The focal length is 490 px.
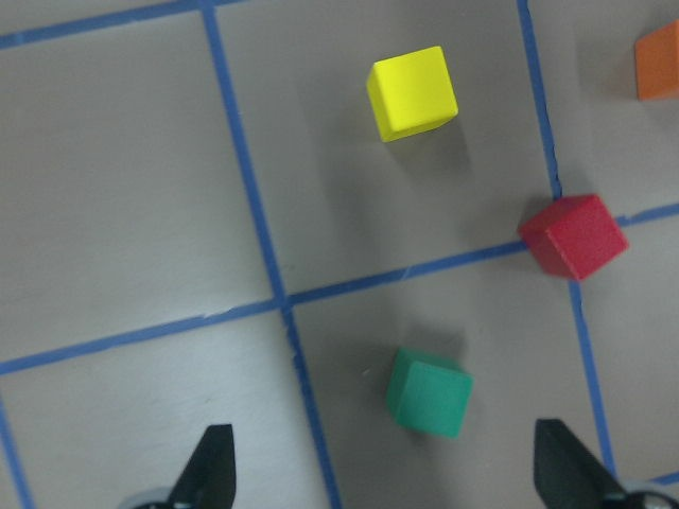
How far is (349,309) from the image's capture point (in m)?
0.400

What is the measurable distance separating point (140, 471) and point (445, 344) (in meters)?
0.269

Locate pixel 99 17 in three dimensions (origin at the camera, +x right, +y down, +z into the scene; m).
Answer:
(-0.182, -0.179, 0.367)

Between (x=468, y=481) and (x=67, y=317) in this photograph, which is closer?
(x=67, y=317)

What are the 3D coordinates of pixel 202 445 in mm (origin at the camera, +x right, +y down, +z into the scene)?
(-38, 51, 132)

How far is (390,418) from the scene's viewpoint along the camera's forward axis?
0.411 meters

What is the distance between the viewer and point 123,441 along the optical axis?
0.394 m

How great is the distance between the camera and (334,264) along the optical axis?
397 mm

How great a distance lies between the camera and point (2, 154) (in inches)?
14.54

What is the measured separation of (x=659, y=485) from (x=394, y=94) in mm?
412

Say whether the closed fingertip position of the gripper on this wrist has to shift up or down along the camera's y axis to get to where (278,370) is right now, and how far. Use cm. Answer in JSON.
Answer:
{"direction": "down", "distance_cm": 3.5}

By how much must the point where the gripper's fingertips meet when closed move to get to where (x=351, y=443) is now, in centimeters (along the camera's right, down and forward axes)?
(-0.5, 9.9, 24.9)

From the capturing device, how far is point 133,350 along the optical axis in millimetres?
389

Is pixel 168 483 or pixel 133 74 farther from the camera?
pixel 168 483

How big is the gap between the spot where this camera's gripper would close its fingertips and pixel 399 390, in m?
0.217

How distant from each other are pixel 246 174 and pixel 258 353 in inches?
5.65

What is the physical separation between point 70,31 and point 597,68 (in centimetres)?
41.4

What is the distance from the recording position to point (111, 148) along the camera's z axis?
0.376 m

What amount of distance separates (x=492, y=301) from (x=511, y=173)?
0.107 m

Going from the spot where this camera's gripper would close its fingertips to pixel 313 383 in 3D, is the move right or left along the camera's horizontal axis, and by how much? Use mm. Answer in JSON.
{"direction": "left", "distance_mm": 36}

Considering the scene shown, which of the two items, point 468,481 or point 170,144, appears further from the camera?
point 468,481

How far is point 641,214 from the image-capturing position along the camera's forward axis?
0.416 m

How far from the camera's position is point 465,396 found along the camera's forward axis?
36.3 cm

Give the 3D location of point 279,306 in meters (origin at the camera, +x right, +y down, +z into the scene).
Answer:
(-0.050, 0.041, 0.396)

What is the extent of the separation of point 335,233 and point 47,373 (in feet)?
0.826
